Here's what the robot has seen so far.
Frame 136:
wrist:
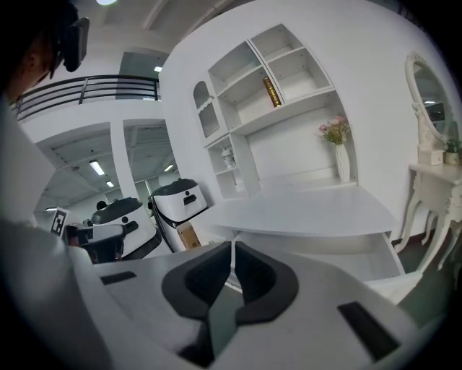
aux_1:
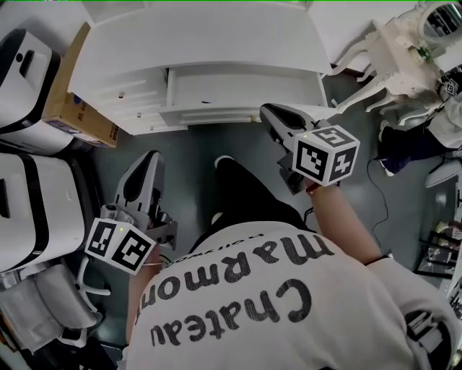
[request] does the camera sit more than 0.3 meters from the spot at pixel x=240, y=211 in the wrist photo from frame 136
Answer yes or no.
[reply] Yes.
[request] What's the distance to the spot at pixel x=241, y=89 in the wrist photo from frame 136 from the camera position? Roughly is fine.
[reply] 0.66 meters.
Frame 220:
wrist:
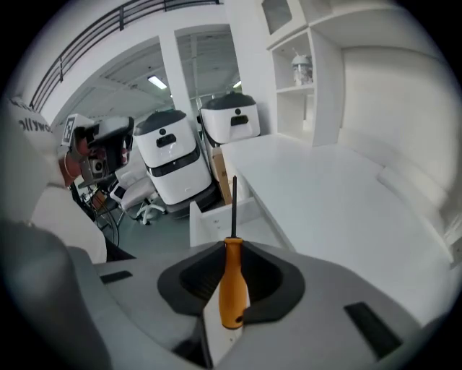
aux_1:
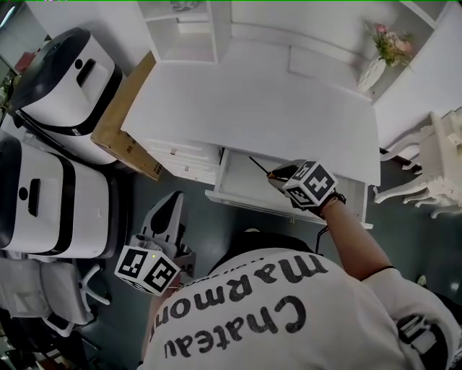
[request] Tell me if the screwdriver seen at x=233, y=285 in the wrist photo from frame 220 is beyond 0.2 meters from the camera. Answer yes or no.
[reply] No.
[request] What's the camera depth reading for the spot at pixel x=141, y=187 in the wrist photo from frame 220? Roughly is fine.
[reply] 1.11 meters.
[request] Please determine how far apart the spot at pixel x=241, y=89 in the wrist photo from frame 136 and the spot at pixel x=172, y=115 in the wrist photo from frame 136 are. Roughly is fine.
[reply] 1.41 meters.
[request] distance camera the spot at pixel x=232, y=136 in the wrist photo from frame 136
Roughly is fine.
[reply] 0.75 meters.
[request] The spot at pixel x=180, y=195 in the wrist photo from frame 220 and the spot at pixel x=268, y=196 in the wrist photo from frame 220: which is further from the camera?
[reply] The spot at pixel x=180, y=195 in the wrist photo from frame 220.
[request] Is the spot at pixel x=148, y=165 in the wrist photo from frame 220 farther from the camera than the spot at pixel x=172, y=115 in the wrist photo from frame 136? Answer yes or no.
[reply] No.
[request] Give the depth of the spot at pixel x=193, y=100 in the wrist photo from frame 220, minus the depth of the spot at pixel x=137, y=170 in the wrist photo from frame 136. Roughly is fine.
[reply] 0.69 meters.
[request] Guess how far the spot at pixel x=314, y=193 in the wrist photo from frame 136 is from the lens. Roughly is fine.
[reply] 0.52 meters.
